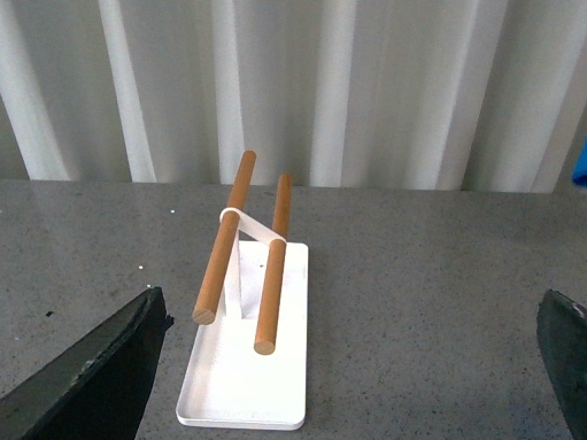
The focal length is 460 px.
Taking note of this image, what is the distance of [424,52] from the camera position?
62.1 cm

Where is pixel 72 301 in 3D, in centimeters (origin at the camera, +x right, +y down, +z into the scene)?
(-23.5, 8.7, 49.4)

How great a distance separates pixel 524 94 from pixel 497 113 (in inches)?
1.77

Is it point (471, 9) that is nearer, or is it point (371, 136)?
point (471, 9)

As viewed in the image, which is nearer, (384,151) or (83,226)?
(83,226)

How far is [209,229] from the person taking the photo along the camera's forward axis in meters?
0.619

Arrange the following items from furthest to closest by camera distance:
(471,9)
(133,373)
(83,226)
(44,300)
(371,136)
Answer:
(371,136), (83,226), (471,9), (44,300), (133,373)

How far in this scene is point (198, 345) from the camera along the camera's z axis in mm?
440

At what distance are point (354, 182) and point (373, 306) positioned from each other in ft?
0.883

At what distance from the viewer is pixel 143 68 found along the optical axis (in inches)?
24.01

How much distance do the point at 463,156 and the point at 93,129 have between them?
56.9cm

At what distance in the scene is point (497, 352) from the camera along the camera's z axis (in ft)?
1.478

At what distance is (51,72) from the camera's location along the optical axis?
2.066 ft

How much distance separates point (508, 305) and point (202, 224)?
0.395 meters

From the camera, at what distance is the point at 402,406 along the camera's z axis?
1.298ft

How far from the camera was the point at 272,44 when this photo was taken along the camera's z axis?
60.0 cm

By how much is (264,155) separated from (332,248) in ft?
0.636

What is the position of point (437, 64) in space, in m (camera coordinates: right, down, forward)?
(0.198, -0.214, 0.622)

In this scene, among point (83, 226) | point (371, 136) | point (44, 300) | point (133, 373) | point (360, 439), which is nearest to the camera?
point (133, 373)

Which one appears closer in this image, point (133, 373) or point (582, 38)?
point (133, 373)

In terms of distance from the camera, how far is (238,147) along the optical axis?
675mm

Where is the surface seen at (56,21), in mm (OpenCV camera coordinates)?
(-312, -263, 603)

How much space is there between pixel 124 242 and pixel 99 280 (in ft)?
0.246
